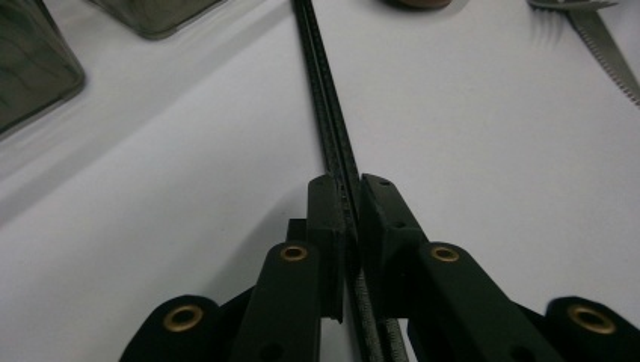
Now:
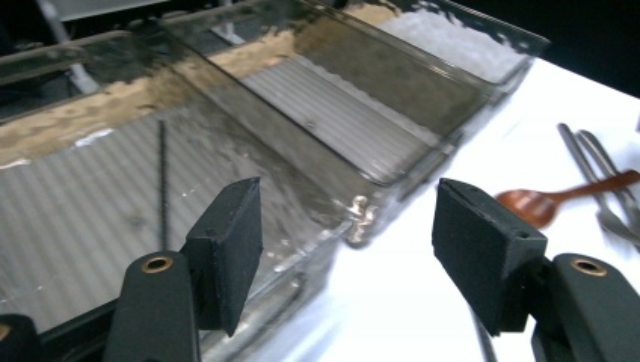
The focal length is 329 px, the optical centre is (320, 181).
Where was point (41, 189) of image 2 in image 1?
out of view
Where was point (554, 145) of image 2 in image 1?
out of view
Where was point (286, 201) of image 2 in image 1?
out of view
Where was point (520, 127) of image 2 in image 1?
out of view
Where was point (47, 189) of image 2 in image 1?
out of view
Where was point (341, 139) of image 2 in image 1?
out of view
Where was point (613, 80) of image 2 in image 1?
out of view
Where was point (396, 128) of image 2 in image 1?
out of view
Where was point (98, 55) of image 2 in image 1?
out of view
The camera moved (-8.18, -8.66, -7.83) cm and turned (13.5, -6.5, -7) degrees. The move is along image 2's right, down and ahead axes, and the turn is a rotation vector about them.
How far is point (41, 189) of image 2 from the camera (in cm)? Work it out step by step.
Same point in image 1: out of view, so can't triangulate
Depth by eye ≈ 25.5 cm
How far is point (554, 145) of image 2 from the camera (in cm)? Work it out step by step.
Same point in image 1: out of view, so can't triangulate
Depth by eye ≈ 36.1 cm
